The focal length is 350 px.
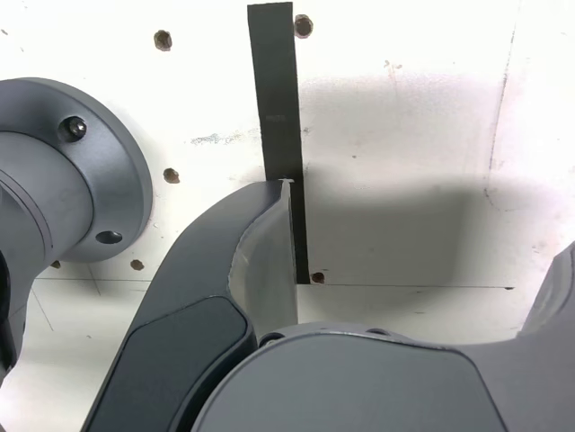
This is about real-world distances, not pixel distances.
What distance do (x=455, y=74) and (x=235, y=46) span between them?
0.322 feet

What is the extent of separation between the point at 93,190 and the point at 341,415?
0.552 feet

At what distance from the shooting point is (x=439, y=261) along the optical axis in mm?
199

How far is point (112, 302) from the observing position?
0.242 m

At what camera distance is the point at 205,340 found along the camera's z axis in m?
0.068

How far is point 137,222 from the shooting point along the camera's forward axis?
0.641ft

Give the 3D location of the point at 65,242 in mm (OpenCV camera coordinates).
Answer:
(-104, 12, 165)

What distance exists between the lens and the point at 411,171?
0.176m

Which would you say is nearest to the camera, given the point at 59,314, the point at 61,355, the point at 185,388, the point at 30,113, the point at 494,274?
the point at 185,388

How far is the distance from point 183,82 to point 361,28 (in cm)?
8.5

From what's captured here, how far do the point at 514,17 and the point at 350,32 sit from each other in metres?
0.066

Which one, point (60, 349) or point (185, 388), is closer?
point (185, 388)

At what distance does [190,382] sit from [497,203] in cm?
17.7

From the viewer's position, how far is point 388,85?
0.158m

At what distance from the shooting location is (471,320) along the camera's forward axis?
21.7cm

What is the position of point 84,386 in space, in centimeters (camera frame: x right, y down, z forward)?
(-16.8, 14.3, 29.2)

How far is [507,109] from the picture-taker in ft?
0.518

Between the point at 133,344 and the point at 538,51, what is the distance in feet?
0.602

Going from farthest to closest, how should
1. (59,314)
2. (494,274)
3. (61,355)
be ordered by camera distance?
(61,355)
(59,314)
(494,274)

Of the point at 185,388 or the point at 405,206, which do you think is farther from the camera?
the point at 405,206

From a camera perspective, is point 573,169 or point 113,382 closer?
point 113,382

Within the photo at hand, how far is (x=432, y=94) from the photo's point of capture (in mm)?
158

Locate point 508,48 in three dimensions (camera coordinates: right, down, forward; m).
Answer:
(0.095, -0.071, 0.147)
